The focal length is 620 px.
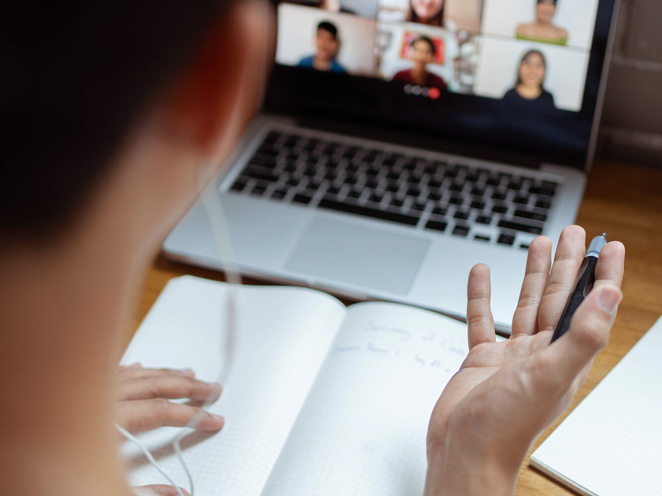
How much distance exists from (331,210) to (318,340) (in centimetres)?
20

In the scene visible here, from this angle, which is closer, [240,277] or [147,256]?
[147,256]

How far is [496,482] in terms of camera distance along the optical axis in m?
0.41

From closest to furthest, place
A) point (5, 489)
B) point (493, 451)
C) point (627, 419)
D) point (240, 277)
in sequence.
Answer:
point (5, 489), point (493, 451), point (627, 419), point (240, 277)

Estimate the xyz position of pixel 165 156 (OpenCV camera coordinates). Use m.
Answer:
(-0.06, -0.03, 0.23)

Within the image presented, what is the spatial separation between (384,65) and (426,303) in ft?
1.13

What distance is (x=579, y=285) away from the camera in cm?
47

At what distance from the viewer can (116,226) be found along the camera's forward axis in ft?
0.77

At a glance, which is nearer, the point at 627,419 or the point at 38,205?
the point at 38,205

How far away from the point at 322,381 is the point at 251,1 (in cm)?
40

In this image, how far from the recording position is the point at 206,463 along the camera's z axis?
504 mm

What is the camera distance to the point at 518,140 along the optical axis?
31.7 inches

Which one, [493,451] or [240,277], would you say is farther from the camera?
[240,277]

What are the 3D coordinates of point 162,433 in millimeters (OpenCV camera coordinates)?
(-143, 157, 526)

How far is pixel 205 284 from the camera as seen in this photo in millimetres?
674

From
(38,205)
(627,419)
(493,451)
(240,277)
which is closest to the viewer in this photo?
(38,205)

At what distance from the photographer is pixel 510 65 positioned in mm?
756

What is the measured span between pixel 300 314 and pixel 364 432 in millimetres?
156

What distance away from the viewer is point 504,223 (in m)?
0.71

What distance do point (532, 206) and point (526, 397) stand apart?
0.39 metres

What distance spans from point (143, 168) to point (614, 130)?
81 centimetres

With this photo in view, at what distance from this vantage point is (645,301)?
0.65 meters

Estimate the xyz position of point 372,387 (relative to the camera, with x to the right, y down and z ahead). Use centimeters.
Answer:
(4, 12, 54)
